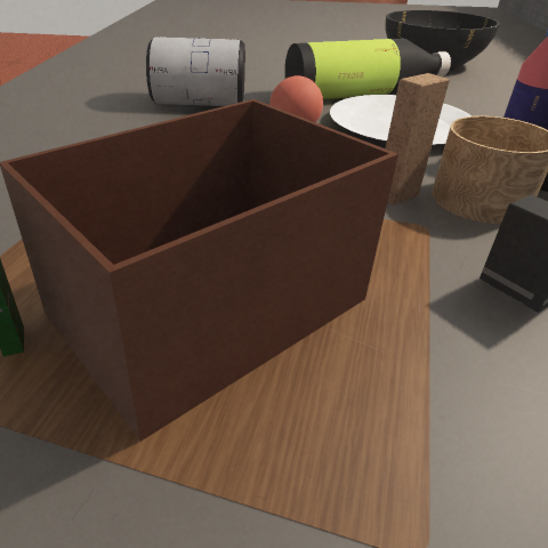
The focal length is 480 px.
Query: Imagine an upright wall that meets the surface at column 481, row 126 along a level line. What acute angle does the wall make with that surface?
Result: 0 degrees
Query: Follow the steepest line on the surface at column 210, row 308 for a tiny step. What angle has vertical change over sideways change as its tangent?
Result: 90 degrees
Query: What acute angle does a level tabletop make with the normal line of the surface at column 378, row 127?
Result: 90 degrees
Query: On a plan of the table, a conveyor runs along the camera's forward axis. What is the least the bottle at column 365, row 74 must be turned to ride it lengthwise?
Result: 69 degrees
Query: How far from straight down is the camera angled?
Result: 53 degrees
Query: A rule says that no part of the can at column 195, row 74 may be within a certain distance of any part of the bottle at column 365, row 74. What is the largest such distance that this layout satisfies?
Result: 5.6 cm
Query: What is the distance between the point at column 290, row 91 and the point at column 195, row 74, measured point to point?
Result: 12.3 cm
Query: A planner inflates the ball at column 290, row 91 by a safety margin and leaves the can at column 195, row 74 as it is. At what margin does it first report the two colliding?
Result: 4.9 cm
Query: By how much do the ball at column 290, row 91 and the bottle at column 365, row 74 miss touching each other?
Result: 4.8 cm
